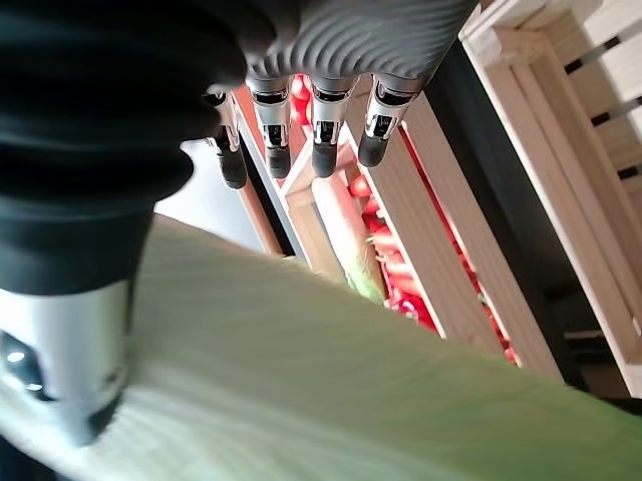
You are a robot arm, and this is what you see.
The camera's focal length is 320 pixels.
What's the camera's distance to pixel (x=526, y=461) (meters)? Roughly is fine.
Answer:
Depth: 0.11 meters.
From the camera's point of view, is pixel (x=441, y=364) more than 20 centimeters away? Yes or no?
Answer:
no
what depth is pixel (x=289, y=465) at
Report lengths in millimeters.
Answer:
93 millimeters or so.
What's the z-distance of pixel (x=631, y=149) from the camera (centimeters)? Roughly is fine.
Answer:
Somewhere near 41 centimeters.
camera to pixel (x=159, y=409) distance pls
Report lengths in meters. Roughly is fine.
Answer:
It's about 0.09 meters away.
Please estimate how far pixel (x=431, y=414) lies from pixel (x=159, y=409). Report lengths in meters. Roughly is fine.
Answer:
They're about 0.09 meters apart.
